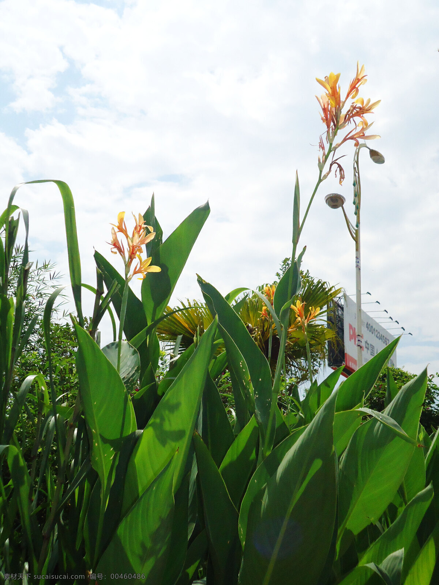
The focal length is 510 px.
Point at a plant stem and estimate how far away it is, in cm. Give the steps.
Pixel: (122, 321)
Opposite edges: (117, 370), (126, 276)
Size in the image = √((126 − 117)² + (370 − 276)²) = 94 px
Real size ≈ 20.8 cm
Distance = focal length × real size ÷ size in the image = 510 × 20.8 ÷ 94 = 112.9 cm
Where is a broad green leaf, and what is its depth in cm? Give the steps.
Pixel: (169, 425)
Opposite edges: (126, 510), (215, 319)
Size in the image = √((215 − 126)² + (510 − 319)²) = 211 px
Real size ≈ 43.2 cm
Distance = focal length × real size ÷ size in the image = 510 × 43.2 ÷ 211 = 104.4 cm
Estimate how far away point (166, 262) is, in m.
1.44
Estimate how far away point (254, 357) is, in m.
1.33
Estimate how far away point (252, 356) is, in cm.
133.4
